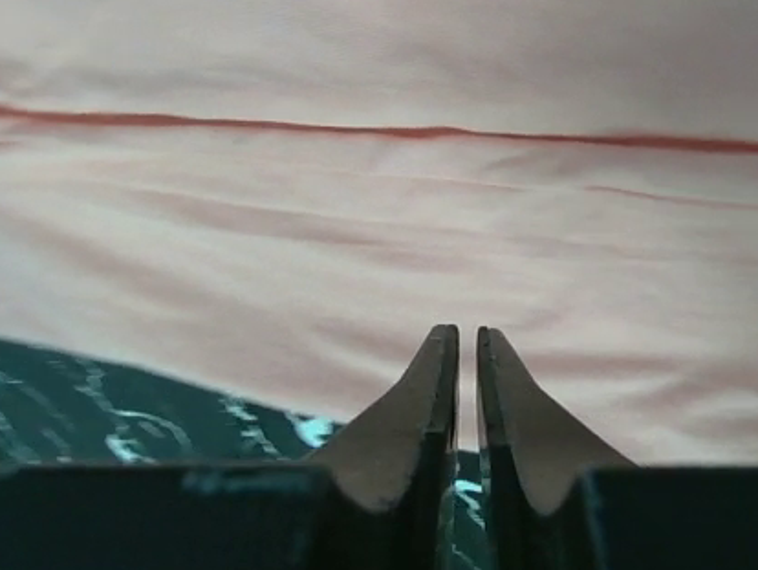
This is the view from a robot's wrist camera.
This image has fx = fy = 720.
**How far are the tips of the gripper jaws from the pink cloth seen at (486,24)?**
Close to 0.080 m.

